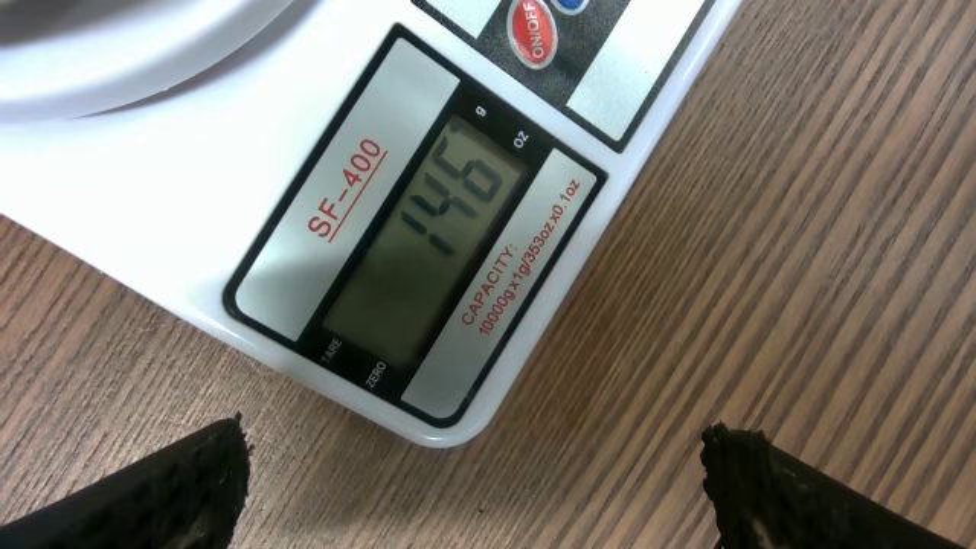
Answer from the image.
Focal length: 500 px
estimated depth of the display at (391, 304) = 10.4 centimetres
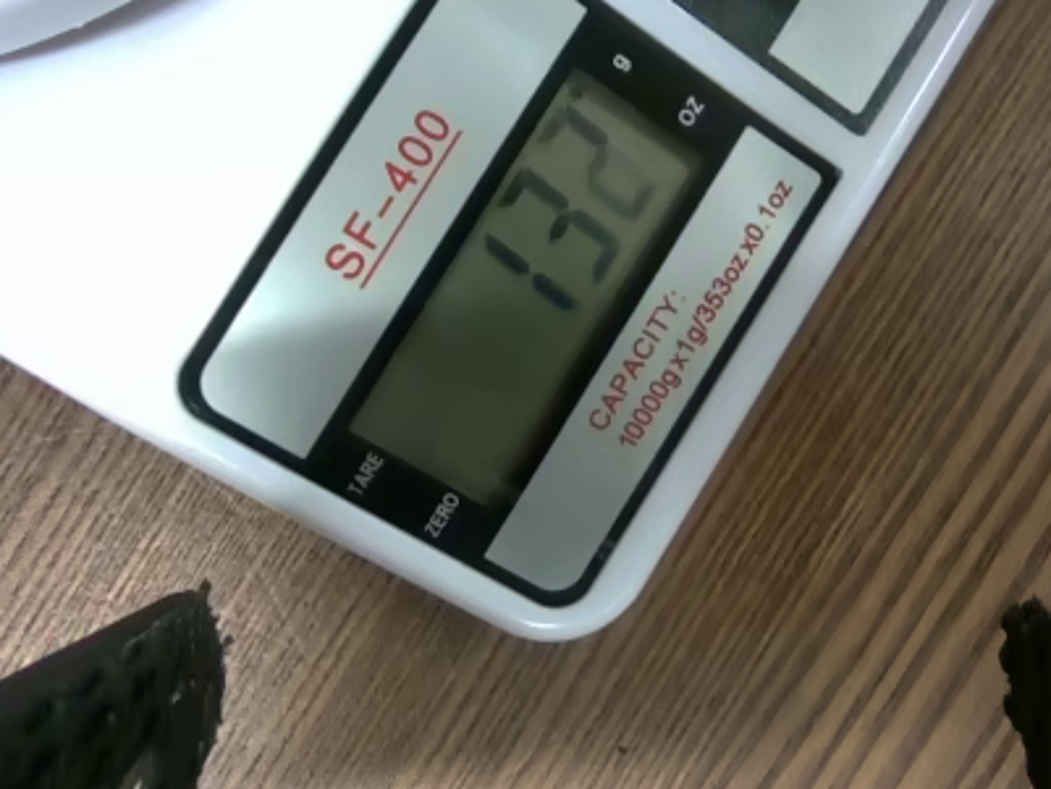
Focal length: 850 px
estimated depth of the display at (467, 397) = 10.4 centimetres
